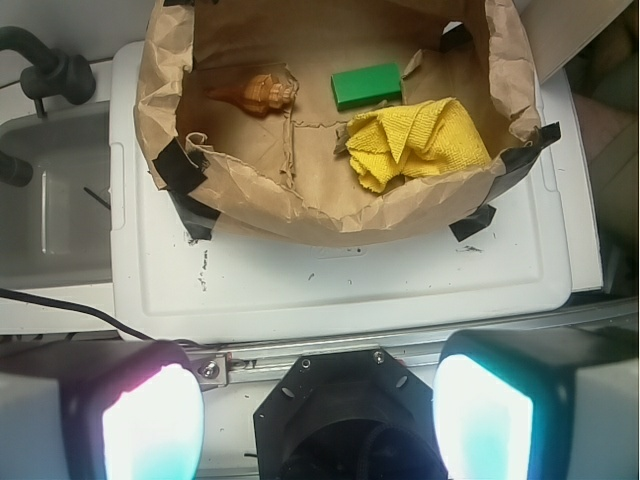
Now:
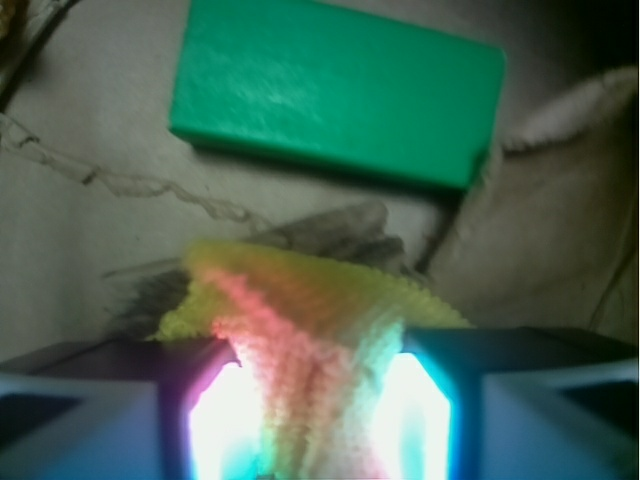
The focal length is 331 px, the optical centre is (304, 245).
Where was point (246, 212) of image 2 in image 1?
[356, 119]
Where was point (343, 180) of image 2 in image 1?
[375, 104]
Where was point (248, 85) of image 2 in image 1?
[350, 89]
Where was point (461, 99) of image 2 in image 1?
[391, 75]
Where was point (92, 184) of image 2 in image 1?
[319, 127]
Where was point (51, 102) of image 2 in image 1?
[303, 113]
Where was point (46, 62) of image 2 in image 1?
[298, 105]
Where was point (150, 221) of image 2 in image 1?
[336, 130]
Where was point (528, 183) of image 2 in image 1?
[416, 85]
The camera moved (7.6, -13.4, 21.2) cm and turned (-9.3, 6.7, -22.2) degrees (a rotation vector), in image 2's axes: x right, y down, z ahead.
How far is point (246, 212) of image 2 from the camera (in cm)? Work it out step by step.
Match in image 1: (356, 119)
Lens distortion: small
Without the rotation = (356, 119) rotated by (9.3, -6.7, 22.2) degrees = (377, 82)
Shift in x = 377 - 246 = 131 px
Pixels from centre = 377 - 304 = 73 px
Depth = (focal length × move right - pixels from centre × move ahead) / shift = (331 × 7.6 - 73 × 21.2) / 131 = (2515.6 - 1547.6) / 131 = 968 / 131 = 7.4 cm
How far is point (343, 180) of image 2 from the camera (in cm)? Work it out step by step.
Match in image 1: (375, 104)
Lens distortion: small
Without the rotation = (375, 104) rotated by (9.3, -6.7, 22.2) degrees = (401, 75)
Shift in y = 75 - 180 = -105 px
Pixels from centre = 75 - 245 = -170 px
Depth = (focal length × move down - pixels from centre × move ahead) / shift = (331 × (-13.4) - (-170) × 21.2) / (-105) = (-4435.4 - (-3604)) / (-105) = -831.4 / (-105) = 7.9 cm
